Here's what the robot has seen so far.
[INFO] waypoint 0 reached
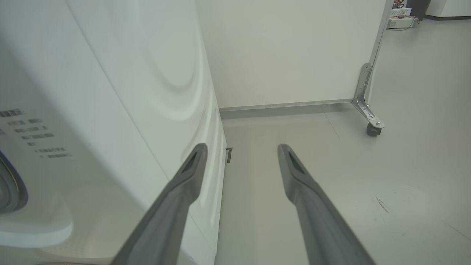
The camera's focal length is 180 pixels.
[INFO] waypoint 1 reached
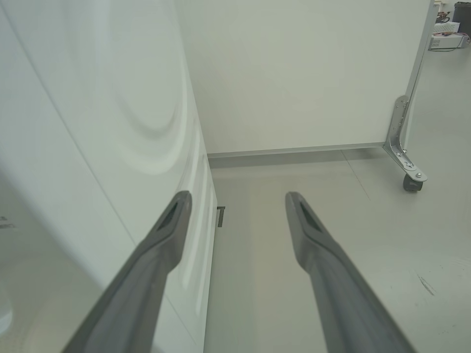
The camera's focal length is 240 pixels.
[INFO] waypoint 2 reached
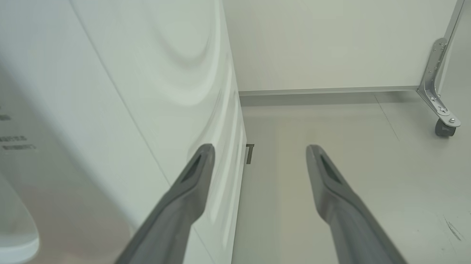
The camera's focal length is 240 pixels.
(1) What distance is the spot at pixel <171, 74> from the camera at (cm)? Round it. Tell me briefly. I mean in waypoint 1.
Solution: About 41 centimeters from the camera.
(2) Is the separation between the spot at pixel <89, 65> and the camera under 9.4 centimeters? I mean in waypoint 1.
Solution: nope
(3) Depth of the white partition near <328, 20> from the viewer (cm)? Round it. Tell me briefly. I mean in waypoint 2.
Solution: Estimated at 66 centimeters.
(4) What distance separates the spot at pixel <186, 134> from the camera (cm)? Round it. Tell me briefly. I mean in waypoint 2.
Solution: 28 centimeters from the camera.
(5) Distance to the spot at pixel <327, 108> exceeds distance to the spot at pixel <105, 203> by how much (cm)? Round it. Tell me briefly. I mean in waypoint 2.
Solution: Close to 68 centimeters.
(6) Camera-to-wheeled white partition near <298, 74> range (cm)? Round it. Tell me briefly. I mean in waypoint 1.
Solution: I'd estimate 70 centimeters.
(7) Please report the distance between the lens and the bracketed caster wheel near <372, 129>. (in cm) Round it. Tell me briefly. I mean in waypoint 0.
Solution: I'd say 68 centimeters.
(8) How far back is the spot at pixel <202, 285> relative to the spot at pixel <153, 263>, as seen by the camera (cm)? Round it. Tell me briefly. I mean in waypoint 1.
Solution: Roughly 39 centimeters.
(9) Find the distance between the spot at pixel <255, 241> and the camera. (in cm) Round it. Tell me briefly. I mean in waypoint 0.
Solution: 48 centimeters or so.
